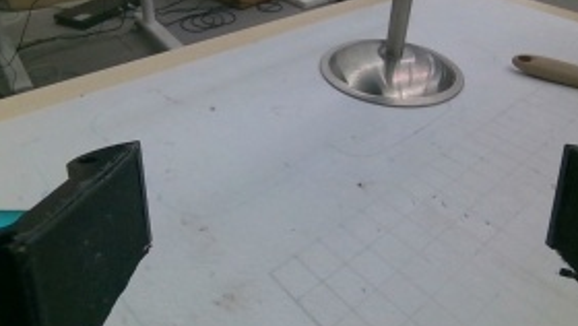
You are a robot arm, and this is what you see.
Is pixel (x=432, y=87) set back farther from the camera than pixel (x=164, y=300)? Yes
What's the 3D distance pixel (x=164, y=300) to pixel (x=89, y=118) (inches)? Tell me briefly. The straight-line distance between pixel (x=164, y=300) and pixel (x=89, y=118) is 8.0in.
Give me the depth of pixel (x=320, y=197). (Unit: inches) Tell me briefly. The range from the camera to pixel (x=320, y=197) is 12.4in.
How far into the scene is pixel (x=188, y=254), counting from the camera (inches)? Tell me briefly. Measured from the camera, pixel (x=188, y=254) is 10.8in away.
